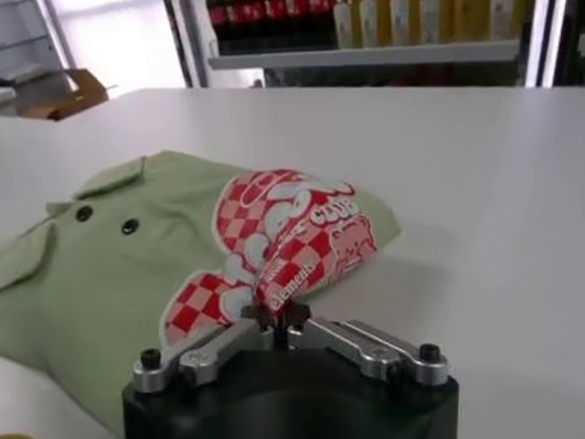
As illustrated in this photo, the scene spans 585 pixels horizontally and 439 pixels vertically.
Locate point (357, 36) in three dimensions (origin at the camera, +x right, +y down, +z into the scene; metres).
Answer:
(0.165, -0.467, 1.094)

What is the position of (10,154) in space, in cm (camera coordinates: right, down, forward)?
(-43.9, -10.2, 63.1)

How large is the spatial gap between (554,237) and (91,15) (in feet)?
9.645

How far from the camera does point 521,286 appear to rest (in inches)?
9.80

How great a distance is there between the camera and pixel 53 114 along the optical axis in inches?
100.25

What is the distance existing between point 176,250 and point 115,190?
0.481 ft

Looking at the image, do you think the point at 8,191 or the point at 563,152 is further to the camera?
the point at 8,191

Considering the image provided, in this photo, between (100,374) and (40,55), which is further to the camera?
(40,55)

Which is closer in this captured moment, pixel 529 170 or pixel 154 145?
pixel 529 170

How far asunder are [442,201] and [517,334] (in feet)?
0.432

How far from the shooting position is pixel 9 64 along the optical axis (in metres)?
2.745

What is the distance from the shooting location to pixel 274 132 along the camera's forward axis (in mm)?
508

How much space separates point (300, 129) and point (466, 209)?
23.7cm

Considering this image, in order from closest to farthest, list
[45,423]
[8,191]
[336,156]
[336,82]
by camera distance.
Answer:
1. [45,423]
2. [336,156]
3. [8,191]
4. [336,82]

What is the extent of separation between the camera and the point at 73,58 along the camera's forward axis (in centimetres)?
282.8

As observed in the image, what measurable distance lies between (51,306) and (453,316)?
25.5 centimetres

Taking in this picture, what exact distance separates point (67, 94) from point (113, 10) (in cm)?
82.2

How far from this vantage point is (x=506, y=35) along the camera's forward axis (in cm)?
91.9

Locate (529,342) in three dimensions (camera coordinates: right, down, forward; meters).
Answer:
(0.117, 0.061, 0.218)

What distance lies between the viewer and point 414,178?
1.203 ft

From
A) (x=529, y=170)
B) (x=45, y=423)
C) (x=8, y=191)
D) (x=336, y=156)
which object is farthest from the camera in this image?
(x=8, y=191)

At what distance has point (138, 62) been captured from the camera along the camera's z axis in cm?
253.1

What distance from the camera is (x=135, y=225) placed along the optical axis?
0.354 metres
